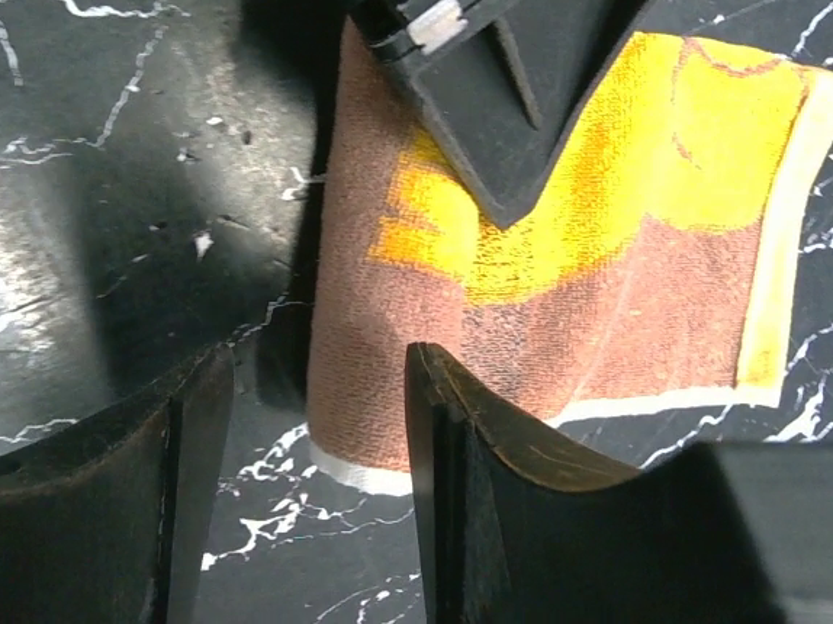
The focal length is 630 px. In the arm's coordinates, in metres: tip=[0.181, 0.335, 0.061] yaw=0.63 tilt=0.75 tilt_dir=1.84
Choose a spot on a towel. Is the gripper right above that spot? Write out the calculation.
Towel: at (610, 308)
Spot straight below the gripper: (273, 311)
Offset right in the picture ~ 0.108 m
Offset up in the picture ~ -0.002 m
Picture right, in the arm's axes = (cos(yaw), sin(yaw)) = (cos(0.63), sin(0.63)) = (0.808, 0.589)
Picture up, in the arm's axes = (-sin(yaw), cos(yaw)) = (-0.589, 0.808)
Move = offset right * picture right + offset up * picture up = 0.108 * (0.808, 0.589) + (-0.002) * (-0.589, 0.808) = (0.088, 0.062) m
Target = tip + move = (0.181, 0.335) + (0.088, 0.062) = (0.269, 0.397) m
Length of the move = sqrt(0.088**2 + 0.062**2) = 0.108 m
Lined up (within 0.02 m)? 0.108 >= 0.02, so no
